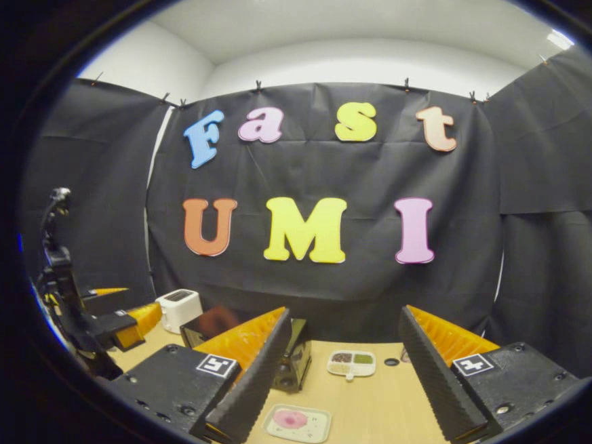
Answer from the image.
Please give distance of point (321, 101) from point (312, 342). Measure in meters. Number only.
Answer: 1.306
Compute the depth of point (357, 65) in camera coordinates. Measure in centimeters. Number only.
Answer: 99.4
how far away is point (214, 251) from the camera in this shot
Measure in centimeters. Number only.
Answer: 96.2
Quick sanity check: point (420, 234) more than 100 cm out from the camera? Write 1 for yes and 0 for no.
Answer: 0
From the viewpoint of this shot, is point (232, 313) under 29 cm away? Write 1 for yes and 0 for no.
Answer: 0
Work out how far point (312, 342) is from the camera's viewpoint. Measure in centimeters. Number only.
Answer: 76.3
